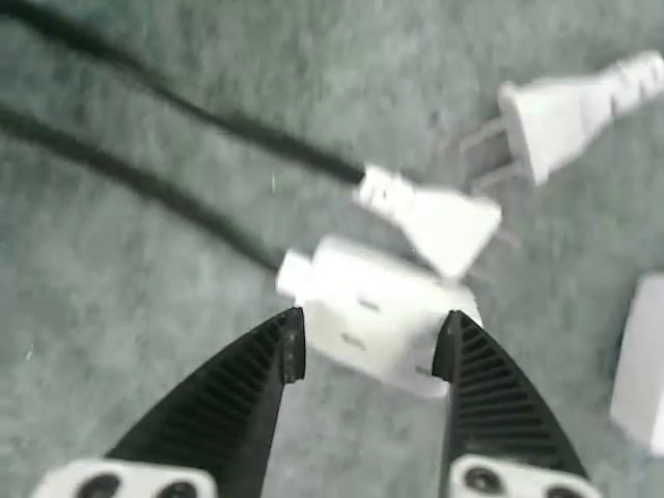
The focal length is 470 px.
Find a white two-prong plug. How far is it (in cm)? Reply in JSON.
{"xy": [436, 218], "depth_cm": 13.1}
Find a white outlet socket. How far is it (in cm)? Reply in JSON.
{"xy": [379, 316], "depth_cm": 12.6}
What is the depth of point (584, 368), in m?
0.16
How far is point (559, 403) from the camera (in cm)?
17.0
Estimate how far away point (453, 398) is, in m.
0.09
